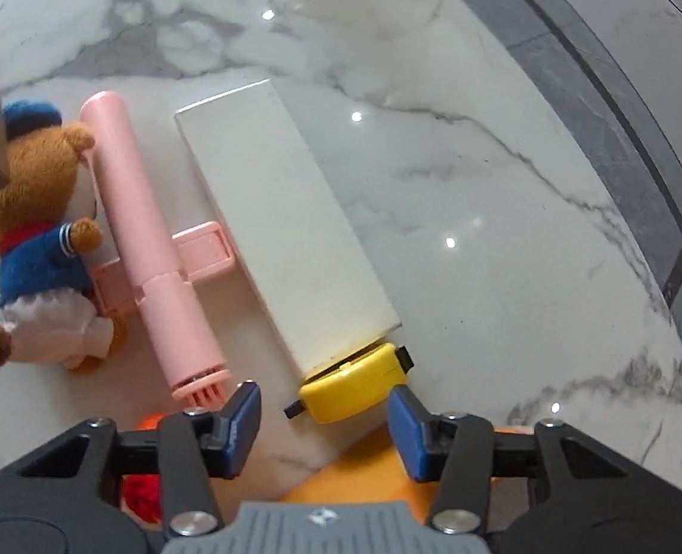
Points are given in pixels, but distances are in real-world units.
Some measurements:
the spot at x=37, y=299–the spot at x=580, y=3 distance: 157.3 centimeters.
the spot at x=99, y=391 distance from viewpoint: 19.5 centimeters.
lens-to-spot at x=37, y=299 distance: 14.9 centimeters.
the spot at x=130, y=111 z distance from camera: 22.9 centimeters.
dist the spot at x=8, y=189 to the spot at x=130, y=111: 10.2 centimeters.
